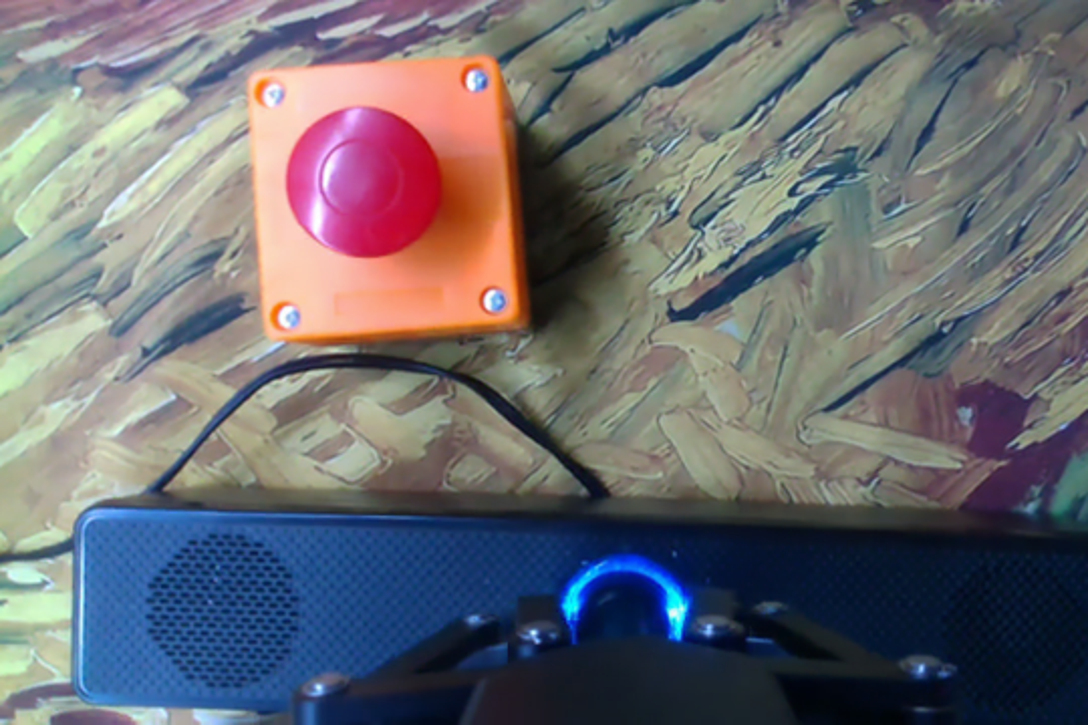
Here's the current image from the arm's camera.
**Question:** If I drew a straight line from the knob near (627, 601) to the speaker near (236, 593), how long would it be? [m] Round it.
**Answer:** roughly 0.11 m

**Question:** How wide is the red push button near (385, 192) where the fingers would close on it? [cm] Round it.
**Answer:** Probably around 4 cm.

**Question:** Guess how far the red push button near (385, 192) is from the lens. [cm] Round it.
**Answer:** 24 cm.

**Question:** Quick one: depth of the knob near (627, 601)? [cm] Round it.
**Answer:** About 26 cm.

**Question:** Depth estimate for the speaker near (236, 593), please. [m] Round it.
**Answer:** The depth is 0.27 m.

